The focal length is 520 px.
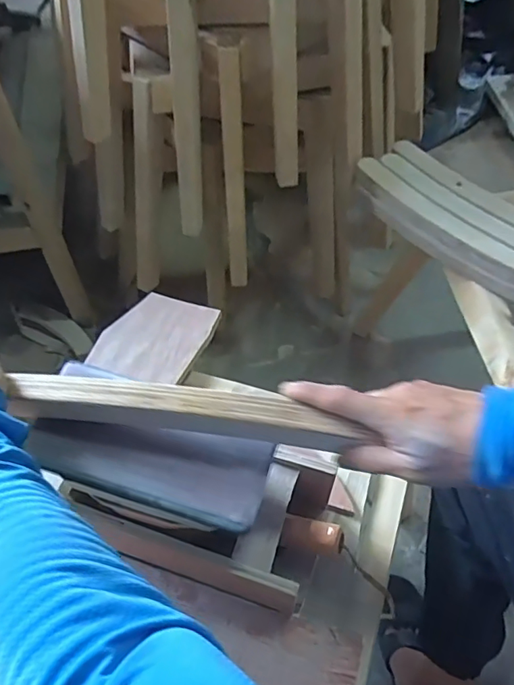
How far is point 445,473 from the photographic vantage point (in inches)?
14.17

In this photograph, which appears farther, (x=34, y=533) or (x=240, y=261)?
(x=240, y=261)

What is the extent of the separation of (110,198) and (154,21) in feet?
1.02

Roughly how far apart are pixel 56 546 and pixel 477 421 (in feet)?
0.93

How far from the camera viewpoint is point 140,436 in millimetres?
443

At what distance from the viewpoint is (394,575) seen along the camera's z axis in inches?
35.07

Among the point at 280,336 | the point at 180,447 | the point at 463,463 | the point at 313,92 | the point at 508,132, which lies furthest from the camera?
the point at 508,132

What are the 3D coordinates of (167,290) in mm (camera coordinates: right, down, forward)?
(-234, -117, 1374)

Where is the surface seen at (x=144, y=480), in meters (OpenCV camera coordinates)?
(-0.096, 0.120, 0.420)

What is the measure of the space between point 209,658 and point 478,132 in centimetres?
192.1

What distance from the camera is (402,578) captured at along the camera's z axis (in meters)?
0.89

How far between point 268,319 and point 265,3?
0.61m

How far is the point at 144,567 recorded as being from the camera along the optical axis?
55.3 cm

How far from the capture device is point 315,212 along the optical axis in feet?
3.76

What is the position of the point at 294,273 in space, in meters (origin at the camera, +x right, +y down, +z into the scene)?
(0.094, -0.161, 1.412)

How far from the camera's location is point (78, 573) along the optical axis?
0.766ft

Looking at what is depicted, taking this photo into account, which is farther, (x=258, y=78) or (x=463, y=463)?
(x=258, y=78)

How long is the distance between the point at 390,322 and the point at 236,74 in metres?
0.65

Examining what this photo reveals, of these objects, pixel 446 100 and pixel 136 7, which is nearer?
pixel 136 7

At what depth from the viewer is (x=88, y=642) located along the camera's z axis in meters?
0.20

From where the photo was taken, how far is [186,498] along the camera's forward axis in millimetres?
412

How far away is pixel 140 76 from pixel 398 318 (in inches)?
28.90

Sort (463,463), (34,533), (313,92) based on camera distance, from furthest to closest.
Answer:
(313,92) → (463,463) → (34,533)
